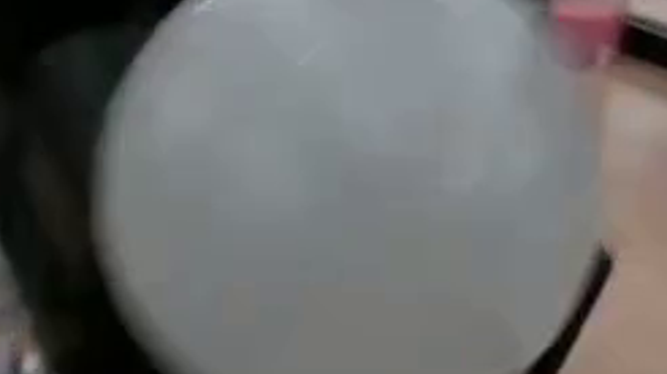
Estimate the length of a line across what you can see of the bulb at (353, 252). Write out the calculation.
Actual span ≈ 5.0 cm
Opposite edges: (108, 120), (538, 351)
Span in pixels = √((538 - 108)² + (351 - 120)²) = 488 px
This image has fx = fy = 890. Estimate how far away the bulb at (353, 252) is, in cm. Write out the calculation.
Distance from the camera = focal length · actual span / span in pixels = 890 · 5.0 / 488 = 9.1 cm
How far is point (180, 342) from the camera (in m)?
0.09
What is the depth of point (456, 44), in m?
0.09
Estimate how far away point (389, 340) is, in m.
0.09
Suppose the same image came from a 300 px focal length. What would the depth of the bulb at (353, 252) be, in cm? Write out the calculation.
Distance from the camera = focal length · actual span / span in pixels = 300 · 5.0 / 488 = 3.1 cm
